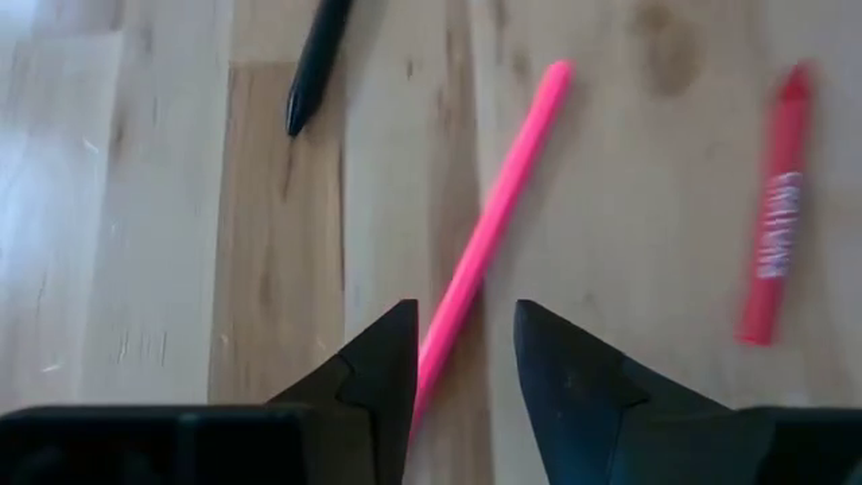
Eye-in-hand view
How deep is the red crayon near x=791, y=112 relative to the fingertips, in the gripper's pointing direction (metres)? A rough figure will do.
0.04
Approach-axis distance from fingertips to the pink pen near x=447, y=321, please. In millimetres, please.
19
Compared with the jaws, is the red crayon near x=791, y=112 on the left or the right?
right
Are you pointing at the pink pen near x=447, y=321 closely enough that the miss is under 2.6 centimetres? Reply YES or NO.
YES.
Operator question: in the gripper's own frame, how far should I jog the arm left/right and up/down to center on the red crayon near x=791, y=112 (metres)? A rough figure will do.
right 0.10, then up 0.05
